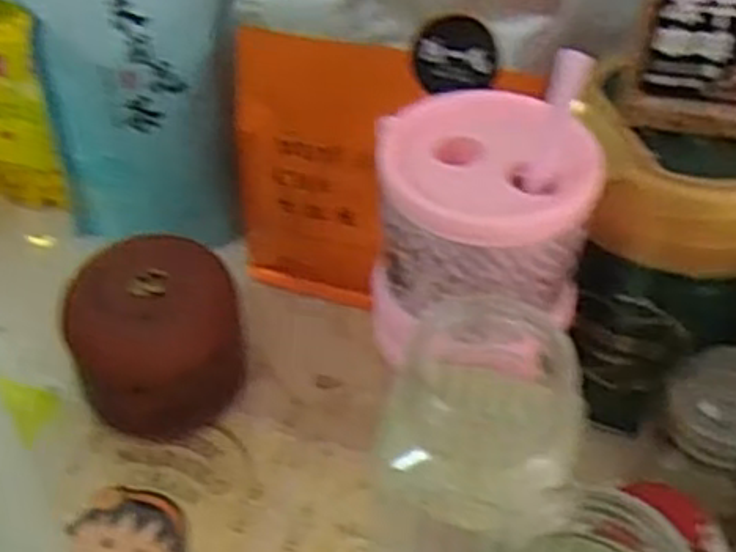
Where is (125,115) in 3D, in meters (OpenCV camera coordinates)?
(-0.146, -0.096, 0.580)

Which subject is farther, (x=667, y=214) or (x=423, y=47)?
(x=423, y=47)

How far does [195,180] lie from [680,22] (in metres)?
0.317

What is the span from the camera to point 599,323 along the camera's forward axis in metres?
0.535

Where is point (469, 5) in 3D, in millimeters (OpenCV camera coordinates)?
(50, -136, 504)

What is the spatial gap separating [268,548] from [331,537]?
0.113ft

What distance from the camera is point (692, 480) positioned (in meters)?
0.512

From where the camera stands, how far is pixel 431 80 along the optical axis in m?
0.531

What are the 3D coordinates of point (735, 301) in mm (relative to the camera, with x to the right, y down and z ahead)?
(176, 12, 493)

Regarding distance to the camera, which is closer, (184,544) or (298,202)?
(184,544)

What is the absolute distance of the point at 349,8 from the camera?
0.521 metres

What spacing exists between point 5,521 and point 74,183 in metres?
0.315

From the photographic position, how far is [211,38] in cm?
57.3

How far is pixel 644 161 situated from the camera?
1.524 feet

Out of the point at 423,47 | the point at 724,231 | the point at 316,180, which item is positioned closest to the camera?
the point at 724,231

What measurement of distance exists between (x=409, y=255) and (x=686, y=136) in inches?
6.32

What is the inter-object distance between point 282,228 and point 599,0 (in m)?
0.226

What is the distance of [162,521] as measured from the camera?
1.748 feet

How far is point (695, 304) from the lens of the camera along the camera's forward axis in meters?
0.499

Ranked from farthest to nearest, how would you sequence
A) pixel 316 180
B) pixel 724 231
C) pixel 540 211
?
pixel 316 180, pixel 724 231, pixel 540 211

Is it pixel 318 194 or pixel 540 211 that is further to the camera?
pixel 318 194

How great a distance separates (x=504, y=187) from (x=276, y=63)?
206 millimetres

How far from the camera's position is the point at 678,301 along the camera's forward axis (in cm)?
50.2
